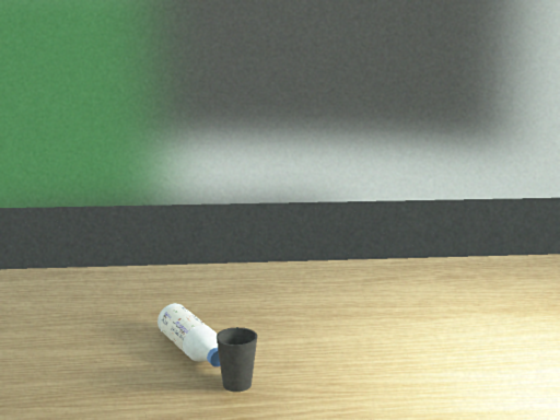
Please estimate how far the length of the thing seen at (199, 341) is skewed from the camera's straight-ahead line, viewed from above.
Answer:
around 33 deg
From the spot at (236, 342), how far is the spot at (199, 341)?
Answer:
around 7 cm
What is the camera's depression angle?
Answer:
around 15 deg
